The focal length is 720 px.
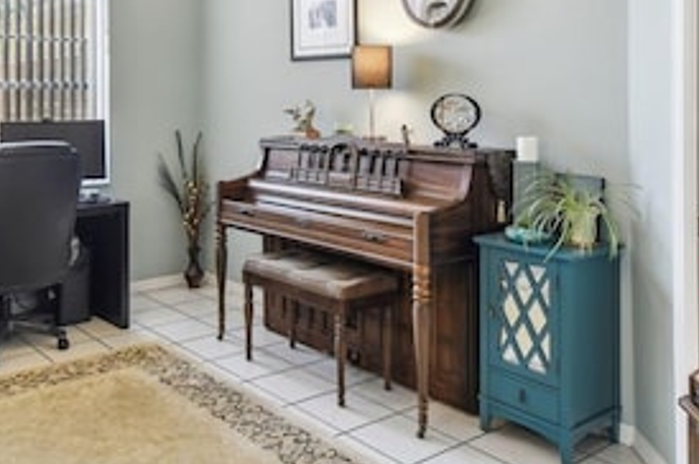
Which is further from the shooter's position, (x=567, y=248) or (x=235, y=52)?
(x=235, y=52)

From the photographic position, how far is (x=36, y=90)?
175 inches

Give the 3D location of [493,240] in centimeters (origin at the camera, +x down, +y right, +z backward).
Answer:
(1, 56, -310)

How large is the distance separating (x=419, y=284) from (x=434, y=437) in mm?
628

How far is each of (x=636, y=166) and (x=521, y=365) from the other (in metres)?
0.90

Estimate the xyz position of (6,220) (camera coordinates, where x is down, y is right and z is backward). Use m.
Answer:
(-0.05, -1.72, -3.46)

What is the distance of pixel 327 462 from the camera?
9.50 feet

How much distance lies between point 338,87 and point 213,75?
1339mm

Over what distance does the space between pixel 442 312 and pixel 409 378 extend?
44 centimetres

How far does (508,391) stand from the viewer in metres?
3.14

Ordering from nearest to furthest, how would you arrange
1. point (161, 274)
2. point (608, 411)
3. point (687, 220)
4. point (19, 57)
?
point (687, 220) < point (608, 411) < point (19, 57) < point (161, 274)

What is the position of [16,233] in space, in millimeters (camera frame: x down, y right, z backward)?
(10, -1695, -3523)

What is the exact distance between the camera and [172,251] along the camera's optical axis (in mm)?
5280

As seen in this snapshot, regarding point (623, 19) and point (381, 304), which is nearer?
point (623, 19)

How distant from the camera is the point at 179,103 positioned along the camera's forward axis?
515 cm

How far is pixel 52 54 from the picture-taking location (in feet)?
14.7

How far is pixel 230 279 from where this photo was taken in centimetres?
515

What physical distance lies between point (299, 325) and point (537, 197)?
155cm

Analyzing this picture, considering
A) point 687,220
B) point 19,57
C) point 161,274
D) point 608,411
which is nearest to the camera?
point 687,220

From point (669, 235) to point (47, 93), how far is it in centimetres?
365

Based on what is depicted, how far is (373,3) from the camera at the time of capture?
393 centimetres

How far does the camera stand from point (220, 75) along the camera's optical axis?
5.05 metres
